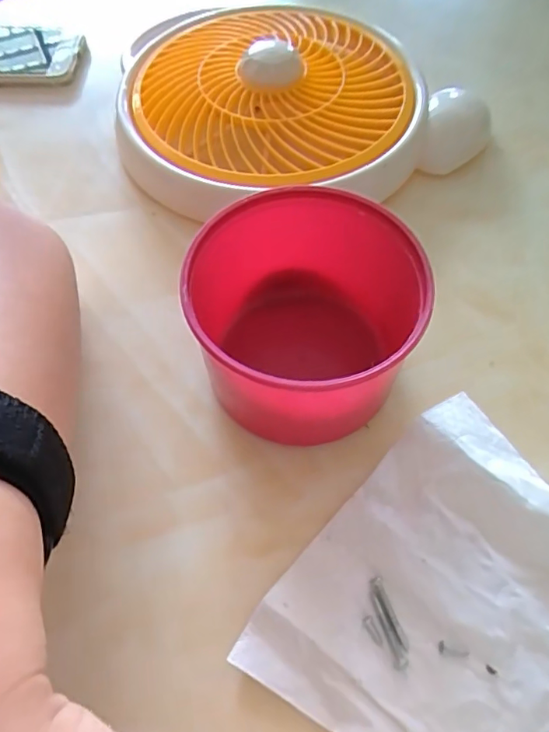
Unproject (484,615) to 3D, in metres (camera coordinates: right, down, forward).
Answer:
(0.085, 0.101, 0.207)

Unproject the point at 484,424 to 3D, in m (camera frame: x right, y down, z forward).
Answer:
(0.102, 0.029, 0.248)

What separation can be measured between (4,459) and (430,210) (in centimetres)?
27.8

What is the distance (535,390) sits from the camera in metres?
0.261

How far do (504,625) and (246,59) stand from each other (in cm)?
33.6

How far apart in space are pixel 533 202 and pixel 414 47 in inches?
11.30

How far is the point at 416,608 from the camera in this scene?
8.28 inches

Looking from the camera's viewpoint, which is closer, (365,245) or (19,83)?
(365,245)

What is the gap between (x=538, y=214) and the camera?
1.031 feet

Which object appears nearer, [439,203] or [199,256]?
[199,256]

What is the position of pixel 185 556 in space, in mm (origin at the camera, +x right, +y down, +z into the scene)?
(-39, 83, 223)

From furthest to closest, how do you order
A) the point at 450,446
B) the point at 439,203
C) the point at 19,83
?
1. the point at 19,83
2. the point at 439,203
3. the point at 450,446

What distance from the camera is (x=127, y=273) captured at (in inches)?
11.99

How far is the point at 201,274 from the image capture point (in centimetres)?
22.9

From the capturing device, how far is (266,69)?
0.317 m

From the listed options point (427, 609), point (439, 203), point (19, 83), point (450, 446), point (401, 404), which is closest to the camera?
point (427, 609)

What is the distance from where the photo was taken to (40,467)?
12.0cm

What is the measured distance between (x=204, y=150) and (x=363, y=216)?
15.6 cm

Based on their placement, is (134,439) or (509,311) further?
(509,311)

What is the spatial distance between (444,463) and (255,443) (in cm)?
8.9

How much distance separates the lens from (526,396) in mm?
259

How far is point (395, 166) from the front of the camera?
1.024 ft

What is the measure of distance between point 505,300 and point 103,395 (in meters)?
0.225
